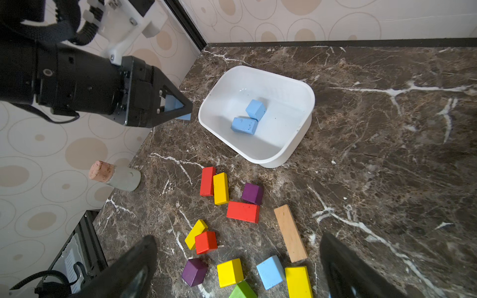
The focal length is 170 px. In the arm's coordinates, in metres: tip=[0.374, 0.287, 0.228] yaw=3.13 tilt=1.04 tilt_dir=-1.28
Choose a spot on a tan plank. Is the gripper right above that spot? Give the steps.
Tan plank: pixel (295, 247)
Where the gripper would land: (298, 246)
Gap right in the picture ≈ -0.004 m
Gap up in the picture ≈ -0.001 m
Picture right, in the arm's axes = (cos(yaw), sin(yaw)) = (cos(3.13), sin(3.13)) = (-1.000, 0.012)
Picture up, in the arm's axes = (-sin(yaw), cos(yaw)) = (-0.012, -1.000)
Move = gap right × picture right + gap up × picture up = -0.004 × (-1.000, 0.012) + (-0.001) × (-0.012, -1.000) = (0.004, 0.001) m
New position = tip + move = (0.374, 0.287) + (0.004, 0.001) = (0.378, 0.288) m
Distance to move = √(0.004² + 0.001²) = 0.004 m
Lined up (within 0.02 m)? 0.004 < 0.02, so yes
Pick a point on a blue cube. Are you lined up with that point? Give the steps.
Blue cube: pixel (270, 269)
Where the gripper would land: (298, 246)
Gap right in the picture ≈ -0.041 m
Gap up in the picture ≈ -0.027 m
Picture right, in the arm's axes = (cos(yaw), sin(yaw)) = (cos(3.13), sin(3.13)) = (-1.000, 0.012)
Picture up, in the arm's axes = (-sin(yaw), cos(yaw)) = (-0.012, -1.000)
Move = gap right × picture right + gap up × picture up = -0.041 × (-1.000, 0.012) + (-0.027) × (-0.012, -1.000) = (0.041, 0.027) m
New position = tip + move = (0.374, 0.287) + (0.041, 0.027) = (0.415, 0.314) m
Distance to move = √(0.041² + 0.027²) = 0.049 m
Lined up (within 0.02 m)? 0.049 ≥ 0.02, so no
